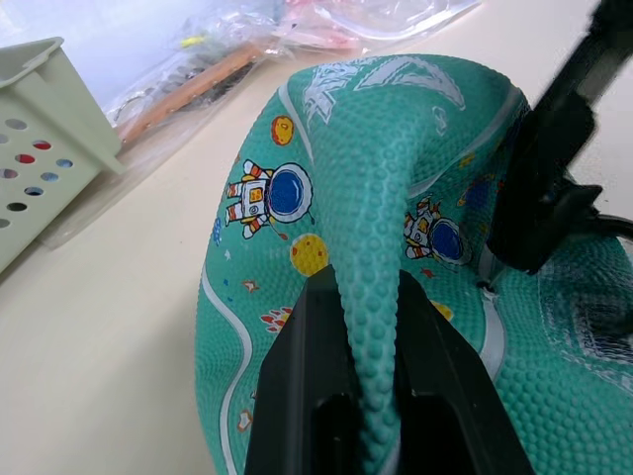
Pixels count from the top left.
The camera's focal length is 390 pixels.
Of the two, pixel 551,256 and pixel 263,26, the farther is pixel 263,26.
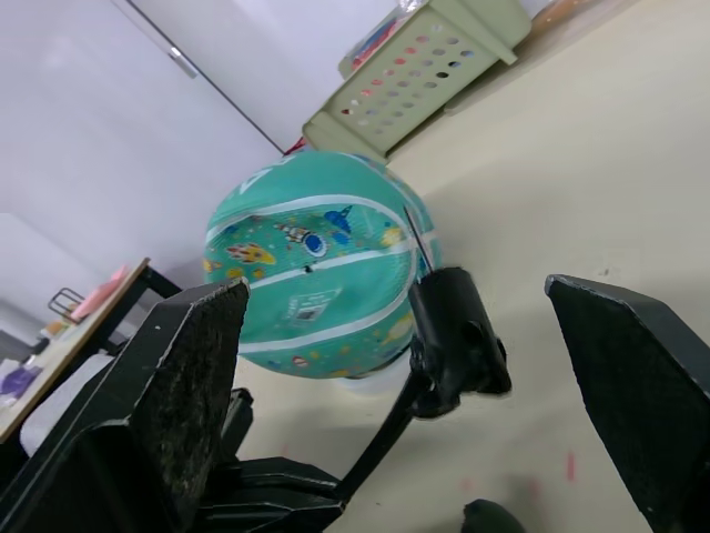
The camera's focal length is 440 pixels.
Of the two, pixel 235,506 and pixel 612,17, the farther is pixel 612,17.
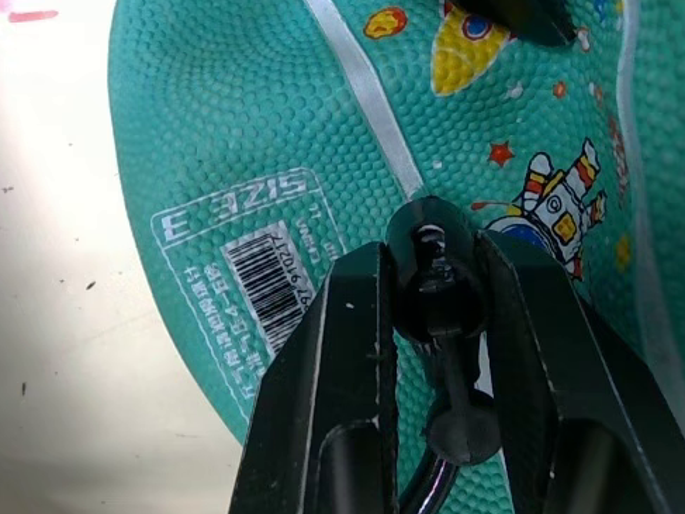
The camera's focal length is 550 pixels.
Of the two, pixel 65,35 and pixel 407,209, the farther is pixel 65,35.
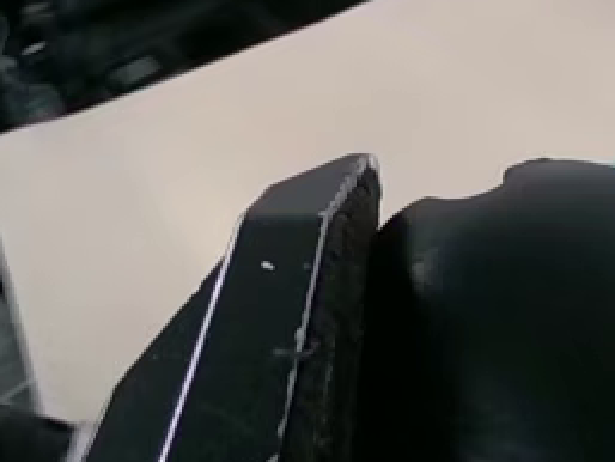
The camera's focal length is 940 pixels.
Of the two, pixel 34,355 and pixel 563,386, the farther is pixel 34,355.
